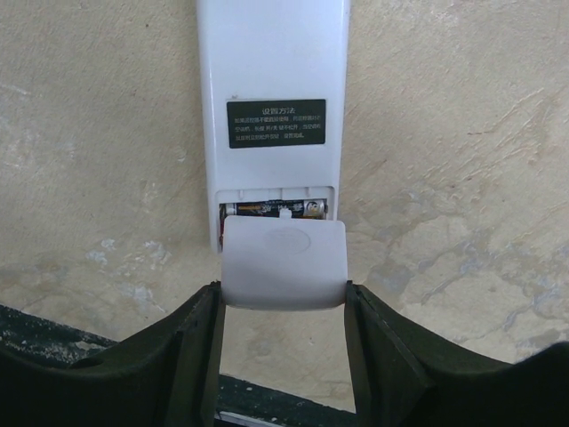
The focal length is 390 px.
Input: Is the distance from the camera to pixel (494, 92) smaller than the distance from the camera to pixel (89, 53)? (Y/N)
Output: N
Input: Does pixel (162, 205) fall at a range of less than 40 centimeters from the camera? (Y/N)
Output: Y
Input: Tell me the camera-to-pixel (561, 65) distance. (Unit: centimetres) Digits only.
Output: 17.6
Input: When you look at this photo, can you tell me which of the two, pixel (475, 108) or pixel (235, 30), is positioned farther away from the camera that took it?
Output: pixel (475, 108)
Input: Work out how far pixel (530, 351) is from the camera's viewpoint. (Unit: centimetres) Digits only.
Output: 24.3
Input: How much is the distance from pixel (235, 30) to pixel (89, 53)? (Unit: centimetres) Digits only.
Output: 5.5
